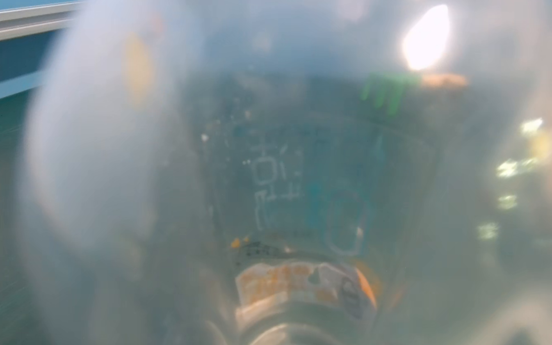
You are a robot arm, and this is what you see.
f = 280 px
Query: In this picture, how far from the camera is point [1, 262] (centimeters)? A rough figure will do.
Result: 18
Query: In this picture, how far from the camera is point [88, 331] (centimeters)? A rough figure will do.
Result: 14
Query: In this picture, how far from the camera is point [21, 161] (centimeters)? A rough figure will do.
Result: 25
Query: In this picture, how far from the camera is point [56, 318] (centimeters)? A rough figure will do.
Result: 15
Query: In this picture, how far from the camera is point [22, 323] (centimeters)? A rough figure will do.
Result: 15
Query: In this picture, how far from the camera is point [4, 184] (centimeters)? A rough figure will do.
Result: 24
